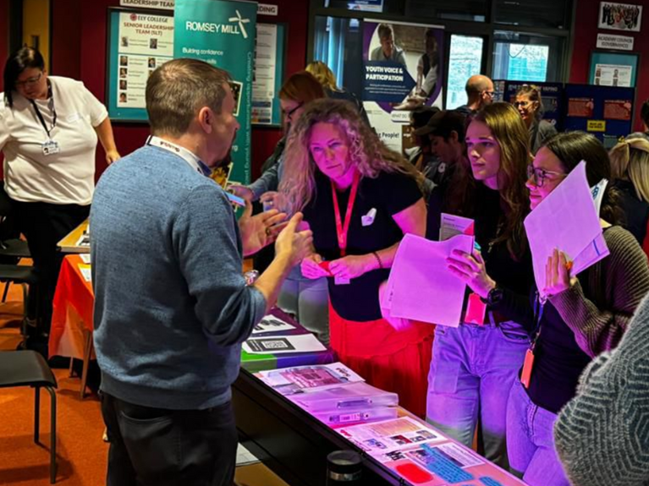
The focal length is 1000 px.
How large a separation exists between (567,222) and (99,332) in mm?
1098

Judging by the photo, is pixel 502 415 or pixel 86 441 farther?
pixel 86 441

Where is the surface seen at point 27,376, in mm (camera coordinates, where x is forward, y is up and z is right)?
(3964, -512, -1118)

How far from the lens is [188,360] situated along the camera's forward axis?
2211 mm

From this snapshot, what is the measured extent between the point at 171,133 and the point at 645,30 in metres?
9.98

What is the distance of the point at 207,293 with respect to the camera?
211cm

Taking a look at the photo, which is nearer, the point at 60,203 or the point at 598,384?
the point at 598,384

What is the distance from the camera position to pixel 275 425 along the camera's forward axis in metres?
2.64

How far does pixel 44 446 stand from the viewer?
449 cm

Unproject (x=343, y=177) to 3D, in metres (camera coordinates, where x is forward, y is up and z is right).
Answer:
(3.16, 0.21, 0.06)

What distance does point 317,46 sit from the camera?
9.53m

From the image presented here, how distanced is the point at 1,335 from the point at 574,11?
7147mm

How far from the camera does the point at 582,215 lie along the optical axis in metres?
2.25

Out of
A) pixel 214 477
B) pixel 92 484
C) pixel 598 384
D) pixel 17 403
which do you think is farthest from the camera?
pixel 17 403

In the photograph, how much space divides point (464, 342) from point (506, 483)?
21.5 inches

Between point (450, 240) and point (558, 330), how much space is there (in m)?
0.45

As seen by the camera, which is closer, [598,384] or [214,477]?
[598,384]

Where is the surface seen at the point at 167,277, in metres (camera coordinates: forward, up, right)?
(2.17, -0.07, -0.33)

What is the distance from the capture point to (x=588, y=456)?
1.34 m

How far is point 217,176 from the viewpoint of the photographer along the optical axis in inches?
172

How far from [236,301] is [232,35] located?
5549 millimetres

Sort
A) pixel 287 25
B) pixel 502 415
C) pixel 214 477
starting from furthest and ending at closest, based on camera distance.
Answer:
pixel 287 25, pixel 502 415, pixel 214 477

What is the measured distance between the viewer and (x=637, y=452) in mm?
1307
